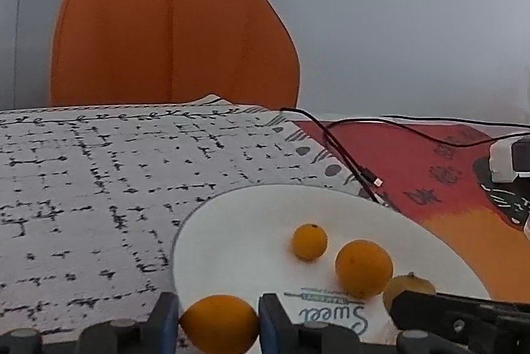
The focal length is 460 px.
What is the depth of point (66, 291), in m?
0.249
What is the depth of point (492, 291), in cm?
33.9
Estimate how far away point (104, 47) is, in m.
0.657
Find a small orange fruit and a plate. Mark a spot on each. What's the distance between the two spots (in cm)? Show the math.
Small orange fruit: pixel (363, 266), depth ≈ 27.6 cm
Plate: pixel (233, 244), depth ≈ 29.0 cm
Offset in the image plane ≈ 8.3 cm
Depth offset = 29.0 - 27.6 = 1.4 cm
Straight-line distance = √(offset in the image plane² + depth offset²) = √(8.3² + 1.4²) = 8.4 cm
